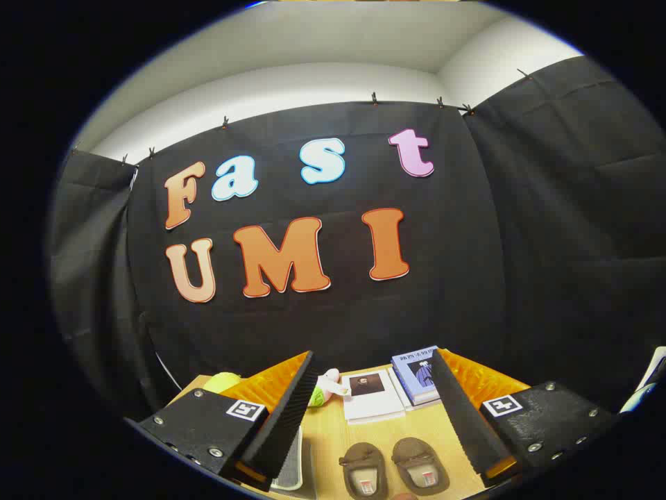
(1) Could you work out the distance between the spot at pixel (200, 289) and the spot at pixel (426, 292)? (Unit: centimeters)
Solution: That's roughly 97.8 cm.
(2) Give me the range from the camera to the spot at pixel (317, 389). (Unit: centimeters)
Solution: I'd estimate 52.8 cm.
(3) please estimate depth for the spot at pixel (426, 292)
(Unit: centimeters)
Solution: It's 85.8 cm away.
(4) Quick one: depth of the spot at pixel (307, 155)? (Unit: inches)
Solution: Close to 36.2 in.
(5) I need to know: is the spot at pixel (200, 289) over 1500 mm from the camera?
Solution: no
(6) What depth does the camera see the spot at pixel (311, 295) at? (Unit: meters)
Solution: The camera is 0.868 m from the spot at pixel (311, 295).
